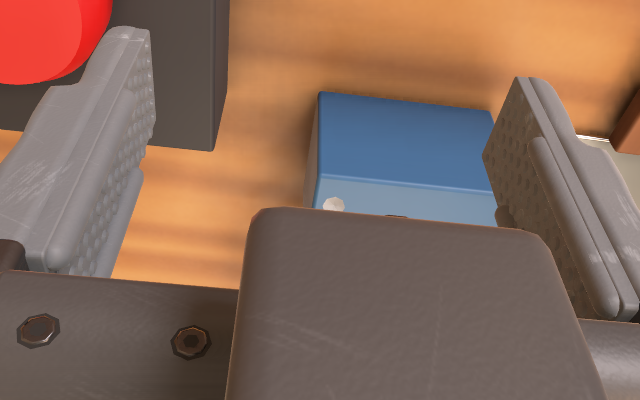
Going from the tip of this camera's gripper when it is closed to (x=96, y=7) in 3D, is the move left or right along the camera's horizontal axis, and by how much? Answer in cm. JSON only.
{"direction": "left", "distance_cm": 7.7}

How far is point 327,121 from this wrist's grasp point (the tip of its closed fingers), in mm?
110

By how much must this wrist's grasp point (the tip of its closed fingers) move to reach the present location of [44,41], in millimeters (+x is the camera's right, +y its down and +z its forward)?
(-94, -25, 34)

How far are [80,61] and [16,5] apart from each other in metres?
0.026

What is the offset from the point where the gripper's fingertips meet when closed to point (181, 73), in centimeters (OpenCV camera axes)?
(-5.7, -2.1, 6.7)

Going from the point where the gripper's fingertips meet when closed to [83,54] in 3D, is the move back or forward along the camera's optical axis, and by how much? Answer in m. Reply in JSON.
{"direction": "forward", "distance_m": 0.041}

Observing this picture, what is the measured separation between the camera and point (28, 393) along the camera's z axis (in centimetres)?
6.1

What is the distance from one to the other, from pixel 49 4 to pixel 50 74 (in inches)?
1.04

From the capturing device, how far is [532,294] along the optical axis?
0.172 feet

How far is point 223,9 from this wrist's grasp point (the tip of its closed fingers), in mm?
98

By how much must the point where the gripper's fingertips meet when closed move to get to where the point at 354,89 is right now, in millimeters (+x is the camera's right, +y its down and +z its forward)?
(15, -27, 129)

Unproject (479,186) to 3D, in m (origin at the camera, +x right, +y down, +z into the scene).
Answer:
(0.069, -0.006, 0.246)

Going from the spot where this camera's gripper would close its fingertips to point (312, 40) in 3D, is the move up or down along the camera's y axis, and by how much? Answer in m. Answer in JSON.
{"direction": "up", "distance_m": 0.047}

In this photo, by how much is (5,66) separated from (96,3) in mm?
40

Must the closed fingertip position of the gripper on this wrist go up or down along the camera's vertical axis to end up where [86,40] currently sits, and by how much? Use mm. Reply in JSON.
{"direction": "up", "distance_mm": 26}

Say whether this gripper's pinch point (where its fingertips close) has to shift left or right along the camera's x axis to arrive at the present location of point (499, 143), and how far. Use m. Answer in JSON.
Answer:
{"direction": "right", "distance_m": 0.047}

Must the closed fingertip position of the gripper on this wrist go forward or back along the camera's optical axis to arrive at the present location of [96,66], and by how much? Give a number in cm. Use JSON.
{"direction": "back", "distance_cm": 3.0}

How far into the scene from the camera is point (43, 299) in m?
0.070

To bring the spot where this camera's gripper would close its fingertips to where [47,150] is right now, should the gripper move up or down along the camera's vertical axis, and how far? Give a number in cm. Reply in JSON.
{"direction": "down", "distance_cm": 1.9}

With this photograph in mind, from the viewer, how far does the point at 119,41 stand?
0.440 feet
